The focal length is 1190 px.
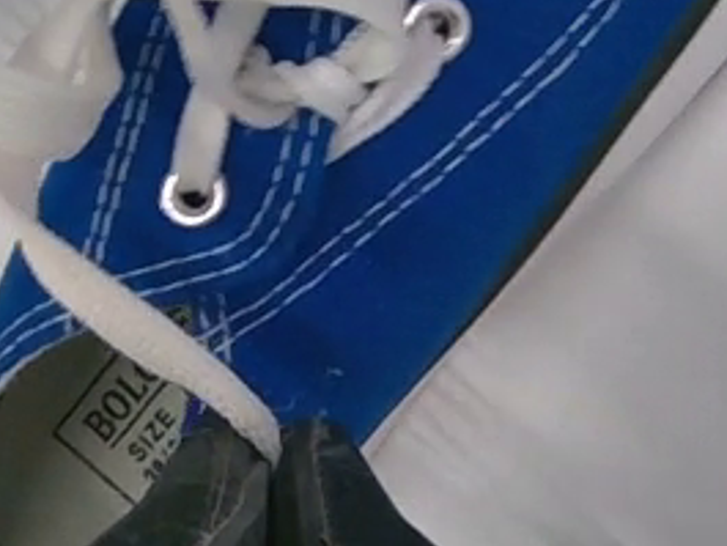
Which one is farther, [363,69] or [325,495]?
[363,69]

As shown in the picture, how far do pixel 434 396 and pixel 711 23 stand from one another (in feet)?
0.27

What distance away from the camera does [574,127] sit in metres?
0.18

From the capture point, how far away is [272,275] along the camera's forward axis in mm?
168

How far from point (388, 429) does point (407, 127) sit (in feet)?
0.24

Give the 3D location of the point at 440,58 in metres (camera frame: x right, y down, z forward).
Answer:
(0.010, -0.029, 0.164)

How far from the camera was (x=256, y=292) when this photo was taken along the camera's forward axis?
0.17 metres

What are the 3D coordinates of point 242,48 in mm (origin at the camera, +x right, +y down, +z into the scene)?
(-16, -30, 158)

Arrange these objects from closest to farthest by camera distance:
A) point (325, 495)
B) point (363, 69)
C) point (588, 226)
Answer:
1. point (325, 495)
2. point (363, 69)
3. point (588, 226)

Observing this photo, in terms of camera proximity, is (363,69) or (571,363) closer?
(363,69)

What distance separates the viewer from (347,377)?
0.17 meters

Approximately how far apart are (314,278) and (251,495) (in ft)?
0.19

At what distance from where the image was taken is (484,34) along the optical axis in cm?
16.6

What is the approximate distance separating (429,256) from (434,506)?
68 mm

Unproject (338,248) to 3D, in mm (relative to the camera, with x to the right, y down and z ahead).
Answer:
(-4, -4, 171)

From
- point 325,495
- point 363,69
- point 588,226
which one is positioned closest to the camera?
point 325,495

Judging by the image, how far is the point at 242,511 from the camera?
0.363 feet

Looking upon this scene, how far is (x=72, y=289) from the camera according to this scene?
148 millimetres

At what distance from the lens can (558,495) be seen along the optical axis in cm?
21.9

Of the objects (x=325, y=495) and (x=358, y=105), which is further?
(x=358, y=105)

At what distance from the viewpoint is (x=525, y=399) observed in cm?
21.8

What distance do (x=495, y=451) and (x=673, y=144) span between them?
6.4 cm

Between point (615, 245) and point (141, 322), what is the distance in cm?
9.8
